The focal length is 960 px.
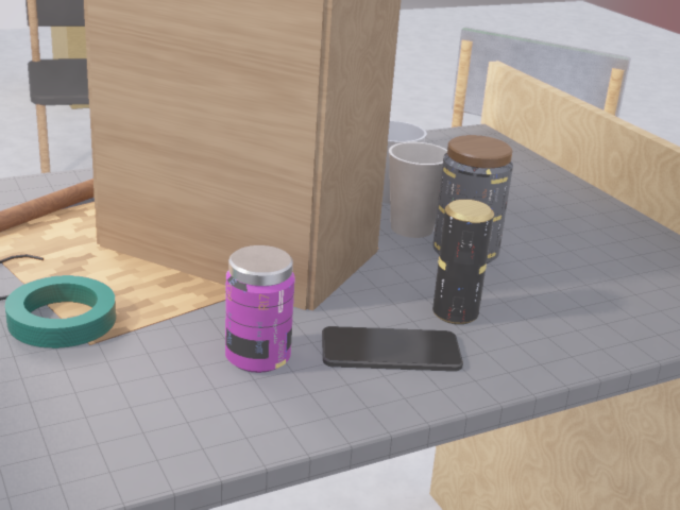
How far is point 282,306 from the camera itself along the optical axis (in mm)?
942

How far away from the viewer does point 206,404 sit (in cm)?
92.0

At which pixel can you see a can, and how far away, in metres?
[462, 261], 1.044 metres

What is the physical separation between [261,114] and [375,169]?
0.192 meters

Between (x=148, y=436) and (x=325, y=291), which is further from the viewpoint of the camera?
(x=325, y=291)

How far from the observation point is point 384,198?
4.498ft

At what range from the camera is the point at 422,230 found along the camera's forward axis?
4.183 feet

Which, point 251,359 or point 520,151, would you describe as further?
point 520,151

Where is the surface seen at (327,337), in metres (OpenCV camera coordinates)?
(-0.013, 0.088, 1.027)

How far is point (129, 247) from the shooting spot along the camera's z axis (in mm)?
1172

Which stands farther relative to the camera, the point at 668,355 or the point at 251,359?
the point at 668,355

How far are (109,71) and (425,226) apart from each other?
0.451 m

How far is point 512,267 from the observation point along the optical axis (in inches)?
48.09

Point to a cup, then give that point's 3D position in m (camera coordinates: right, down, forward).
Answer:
(414, 187), at (0.096, -0.087, 1.238)

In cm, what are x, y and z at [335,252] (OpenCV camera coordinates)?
(-0.5, -0.3, 110.2)

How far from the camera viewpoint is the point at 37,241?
1194 millimetres

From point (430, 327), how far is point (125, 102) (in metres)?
0.427

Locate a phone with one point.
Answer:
(390,349)

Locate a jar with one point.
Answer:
(259,308)

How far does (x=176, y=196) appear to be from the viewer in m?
1.107

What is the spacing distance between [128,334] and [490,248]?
18.19 inches
